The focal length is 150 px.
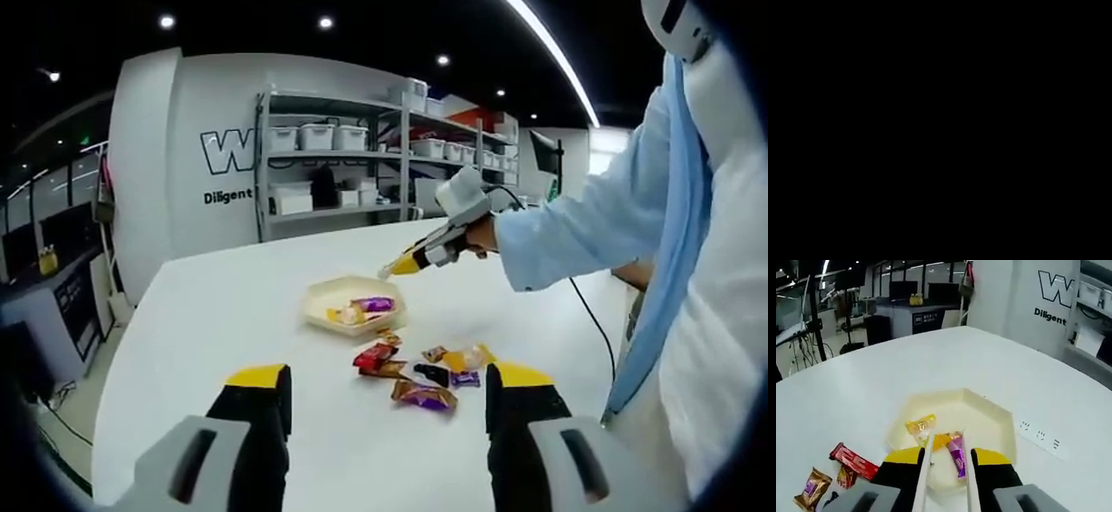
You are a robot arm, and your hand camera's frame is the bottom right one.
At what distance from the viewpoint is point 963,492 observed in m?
0.181

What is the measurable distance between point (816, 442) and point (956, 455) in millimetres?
264

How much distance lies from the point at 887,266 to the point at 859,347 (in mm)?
4026

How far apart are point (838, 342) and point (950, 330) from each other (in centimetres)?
304.9

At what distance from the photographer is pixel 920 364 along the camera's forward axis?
482mm

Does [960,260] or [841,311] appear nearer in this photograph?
[960,260]

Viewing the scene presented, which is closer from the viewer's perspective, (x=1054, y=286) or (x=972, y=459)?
(x=972, y=459)

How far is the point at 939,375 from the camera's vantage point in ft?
1.425

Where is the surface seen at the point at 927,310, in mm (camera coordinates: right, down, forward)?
(-235, -1083, 2035)

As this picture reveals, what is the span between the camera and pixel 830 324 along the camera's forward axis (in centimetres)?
302.7

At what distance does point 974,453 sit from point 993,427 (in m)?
0.206

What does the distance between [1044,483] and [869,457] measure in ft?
0.970

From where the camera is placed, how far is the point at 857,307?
3656 millimetres

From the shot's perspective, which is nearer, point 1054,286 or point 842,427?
point 842,427

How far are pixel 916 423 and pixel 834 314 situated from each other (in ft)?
14.325

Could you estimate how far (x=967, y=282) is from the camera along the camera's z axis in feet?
6.753

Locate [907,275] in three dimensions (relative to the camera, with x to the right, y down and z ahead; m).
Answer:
(-1.150, -3.451, 3.847)

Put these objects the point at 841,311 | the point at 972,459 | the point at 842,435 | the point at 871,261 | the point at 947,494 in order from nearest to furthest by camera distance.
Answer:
the point at 972,459 < the point at 947,494 < the point at 842,435 < the point at 841,311 < the point at 871,261

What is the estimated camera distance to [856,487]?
0.173 ft

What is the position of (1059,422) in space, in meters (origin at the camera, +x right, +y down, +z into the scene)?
(0.283, 0.093, 0.297)

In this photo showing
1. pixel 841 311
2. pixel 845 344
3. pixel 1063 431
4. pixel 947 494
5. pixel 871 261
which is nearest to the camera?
pixel 947 494

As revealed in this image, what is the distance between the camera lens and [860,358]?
1.617 feet

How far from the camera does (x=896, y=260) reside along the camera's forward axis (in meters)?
3.819
